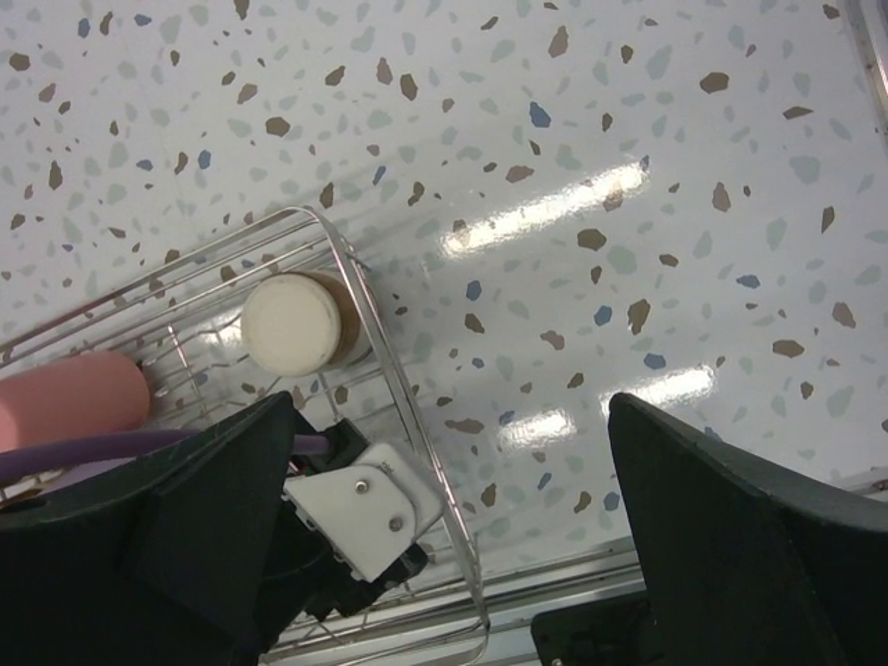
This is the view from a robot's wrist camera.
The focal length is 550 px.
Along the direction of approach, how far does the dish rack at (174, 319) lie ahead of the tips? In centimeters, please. About 23.7 centimeters
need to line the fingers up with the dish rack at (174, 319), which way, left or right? Left
